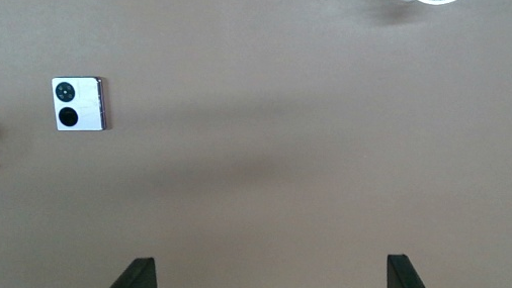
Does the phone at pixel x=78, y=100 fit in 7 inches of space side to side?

yes

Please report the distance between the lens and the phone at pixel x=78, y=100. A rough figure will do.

61 centimeters

